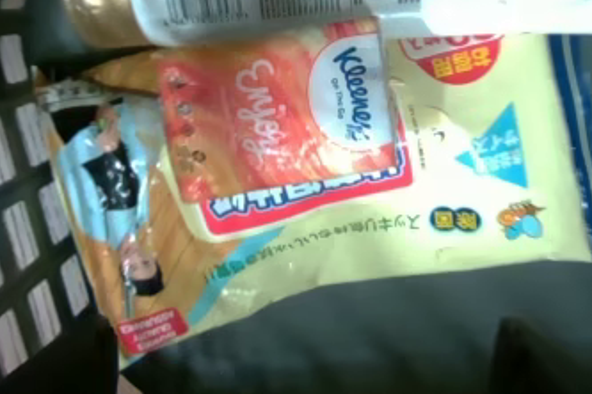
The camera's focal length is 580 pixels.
Measured at the fingertips, my distance to the crinkly yellow pouch located at (491,196) is 15.1 cm.
